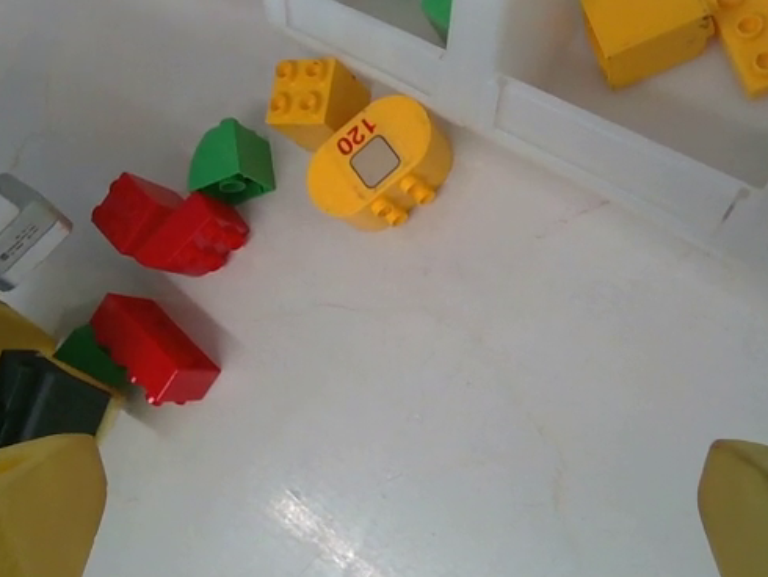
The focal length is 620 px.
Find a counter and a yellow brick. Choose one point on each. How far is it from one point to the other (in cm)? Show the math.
Counter: at (524, 389), depth ≈ 25.2 cm
Yellow brick: at (315, 93), depth ≈ 27.4 cm
Offset across the image ≈ 15.4 cm
Depth offset = 27.4 − 25.2 = 2.2 cm
Distance = √(offset across the image² + depth offset²) = √(15.4² + 2.2²) = 15.6 cm
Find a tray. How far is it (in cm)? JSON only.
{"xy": [632, 154], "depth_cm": 21.1}
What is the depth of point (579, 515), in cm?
23.4
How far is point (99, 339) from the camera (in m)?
0.307
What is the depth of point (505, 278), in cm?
26.4
